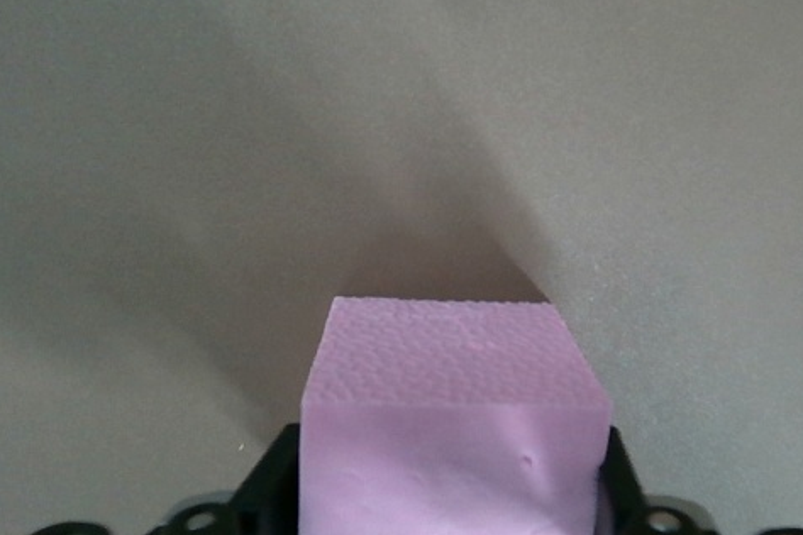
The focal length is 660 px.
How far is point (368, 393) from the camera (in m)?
0.12
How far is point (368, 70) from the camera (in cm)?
16.3
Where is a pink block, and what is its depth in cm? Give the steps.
Position in the image: (458, 417)
Edge pixels: (302, 463), (597, 468)
Apparent size = sqrt((597 - 302)**2 + (468 - 463)**2) = 295 px
Physical size ~ 5.6 cm
Depth = focal length * physical size / apparent size = 660 * 5.6 / 295 = 12.5 cm
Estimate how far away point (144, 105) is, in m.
0.16
